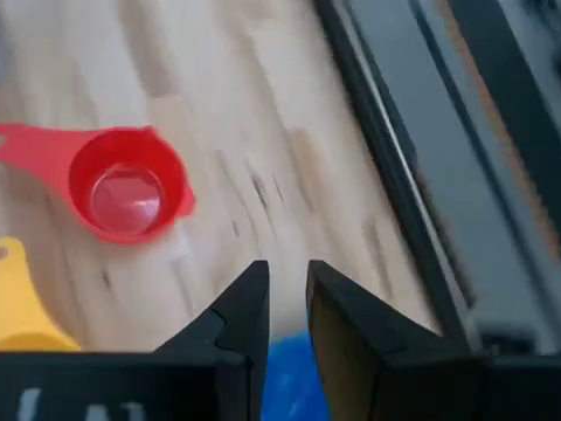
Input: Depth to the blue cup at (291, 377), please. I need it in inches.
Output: 11.8
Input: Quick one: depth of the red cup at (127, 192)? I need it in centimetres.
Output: 31.9
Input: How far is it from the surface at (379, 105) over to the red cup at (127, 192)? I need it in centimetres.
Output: 29.6
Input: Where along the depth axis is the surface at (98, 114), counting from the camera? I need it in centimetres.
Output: 32.7
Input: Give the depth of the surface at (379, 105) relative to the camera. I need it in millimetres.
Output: 449
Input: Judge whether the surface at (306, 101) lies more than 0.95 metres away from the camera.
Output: Nope
